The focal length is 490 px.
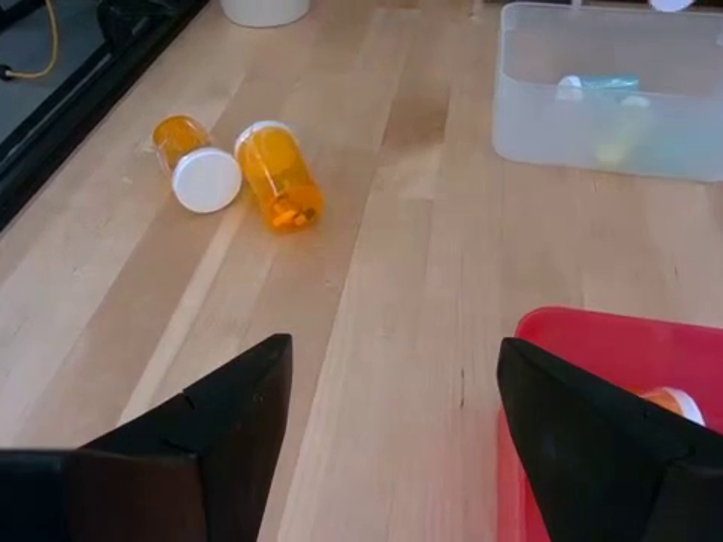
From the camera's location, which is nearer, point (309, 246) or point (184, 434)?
point (184, 434)

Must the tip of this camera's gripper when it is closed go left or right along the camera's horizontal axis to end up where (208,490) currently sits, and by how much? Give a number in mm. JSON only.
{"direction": "left", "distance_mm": 28}

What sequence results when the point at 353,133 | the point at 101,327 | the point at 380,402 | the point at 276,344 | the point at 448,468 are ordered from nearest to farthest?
the point at 276,344 → the point at 448,468 → the point at 380,402 → the point at 101,327 → the point at 353,133

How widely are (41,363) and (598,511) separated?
28.5cm

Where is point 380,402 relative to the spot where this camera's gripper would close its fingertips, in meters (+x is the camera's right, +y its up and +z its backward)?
(0.001, -0.047, -0.140)

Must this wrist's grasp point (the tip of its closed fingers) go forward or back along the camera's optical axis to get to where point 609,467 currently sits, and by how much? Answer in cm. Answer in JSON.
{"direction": "back", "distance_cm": 4.3}

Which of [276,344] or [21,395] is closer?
[276,344]

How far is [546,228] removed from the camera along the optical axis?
32.9 cm

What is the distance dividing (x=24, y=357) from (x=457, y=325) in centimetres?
24.2

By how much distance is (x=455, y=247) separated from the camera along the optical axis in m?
0.318

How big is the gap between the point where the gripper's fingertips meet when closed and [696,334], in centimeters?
16.0

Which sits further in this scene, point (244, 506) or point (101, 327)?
point (101, 327)

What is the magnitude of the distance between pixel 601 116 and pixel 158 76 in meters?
0.382

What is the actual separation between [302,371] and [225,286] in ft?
0.251

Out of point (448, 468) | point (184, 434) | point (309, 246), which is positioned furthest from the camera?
point (309, 246)

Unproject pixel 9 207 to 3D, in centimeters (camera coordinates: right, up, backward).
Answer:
(-24.4, 4.4, -33.1)

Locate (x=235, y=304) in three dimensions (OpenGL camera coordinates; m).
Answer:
(-0.075, -0.020, -0.288)

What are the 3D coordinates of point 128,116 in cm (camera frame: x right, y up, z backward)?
(-19.9, 13.2, -41.1)

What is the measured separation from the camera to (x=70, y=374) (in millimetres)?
258

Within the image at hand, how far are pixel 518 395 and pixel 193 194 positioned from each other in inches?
10.94

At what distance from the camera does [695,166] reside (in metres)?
0.347

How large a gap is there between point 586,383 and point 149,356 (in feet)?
0.796

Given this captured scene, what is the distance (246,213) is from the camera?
1.110 ft

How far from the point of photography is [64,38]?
2157 mm

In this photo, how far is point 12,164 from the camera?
0.342 m

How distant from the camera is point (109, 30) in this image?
19.64 inches

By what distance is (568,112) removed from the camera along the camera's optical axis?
12.99 inches
